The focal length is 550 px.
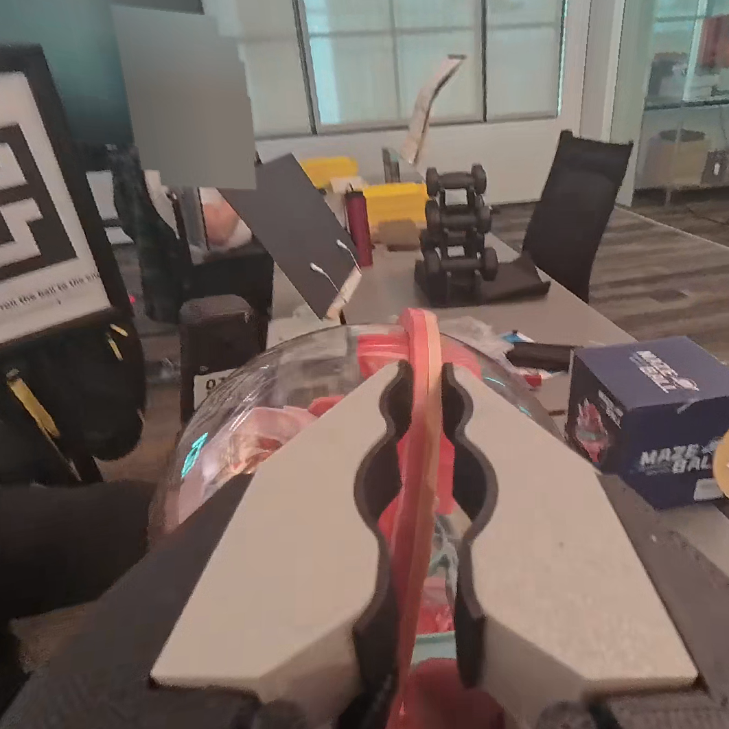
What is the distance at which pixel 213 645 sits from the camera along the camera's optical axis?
66mm

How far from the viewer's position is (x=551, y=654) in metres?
0.06

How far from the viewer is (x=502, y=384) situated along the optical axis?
17.1 cm

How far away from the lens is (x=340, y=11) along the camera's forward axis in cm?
482.8

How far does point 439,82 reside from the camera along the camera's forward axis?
2.33 metres

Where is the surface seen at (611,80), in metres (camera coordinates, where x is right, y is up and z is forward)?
(2.187, 2.402, 4.796)

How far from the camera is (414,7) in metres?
4.85

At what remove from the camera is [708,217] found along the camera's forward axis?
441.8 cm

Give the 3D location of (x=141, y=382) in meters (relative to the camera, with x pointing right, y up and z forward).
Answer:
(-0.573, -0.062, 1.570)

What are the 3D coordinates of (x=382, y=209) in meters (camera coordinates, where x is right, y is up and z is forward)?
(0.092, 0.540, 2.059)

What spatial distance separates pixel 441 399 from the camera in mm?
136

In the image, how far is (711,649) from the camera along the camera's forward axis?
2.31 inches
